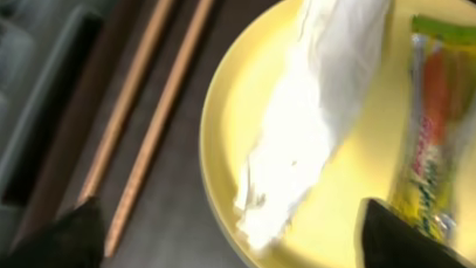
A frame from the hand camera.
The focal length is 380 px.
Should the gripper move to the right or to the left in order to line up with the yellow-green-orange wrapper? Right.
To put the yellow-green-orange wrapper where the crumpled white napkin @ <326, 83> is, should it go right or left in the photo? Left.
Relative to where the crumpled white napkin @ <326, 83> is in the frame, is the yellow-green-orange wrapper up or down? Down.
